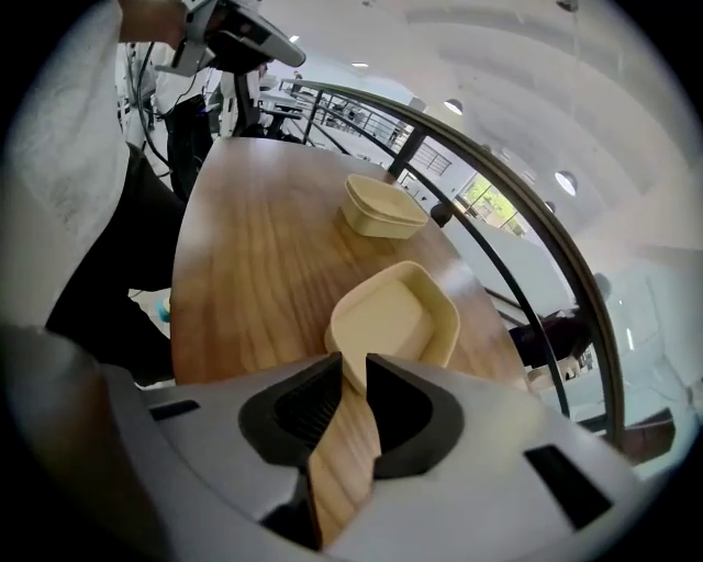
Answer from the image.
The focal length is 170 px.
### Where along the depth axis is the point at (455, 273), counting from the camera?
Approximately 36.4cm.

### distance from the point at (410, 347) to the point at (380, 190)?
Approximately 31.6cm.

### Compare the depth of the point at (256, 262) and the point at (380, 190). Which is farther?
The point at (380, 190).

### I'm checking: the point at (260, 176) further than 20cm from the camera?
Yes.

